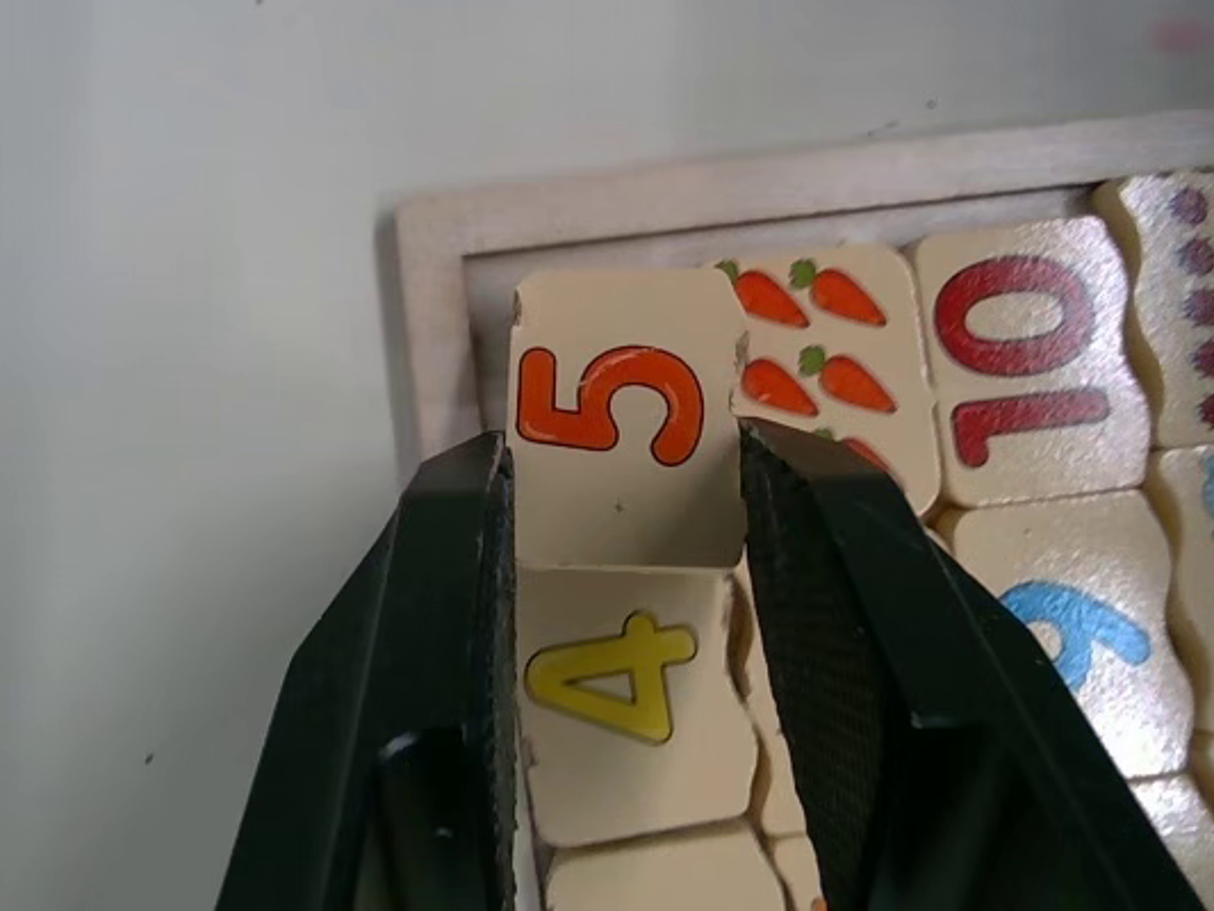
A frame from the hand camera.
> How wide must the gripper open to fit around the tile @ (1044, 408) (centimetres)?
The tile @ (1044, 408): about 2.6 cm.
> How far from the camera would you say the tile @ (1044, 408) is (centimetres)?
It's about 11.4 cm away.
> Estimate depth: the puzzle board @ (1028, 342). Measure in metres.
Around 0.114 m.
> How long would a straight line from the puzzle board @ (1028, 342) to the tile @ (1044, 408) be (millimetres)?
About 9 mm, straight-line.
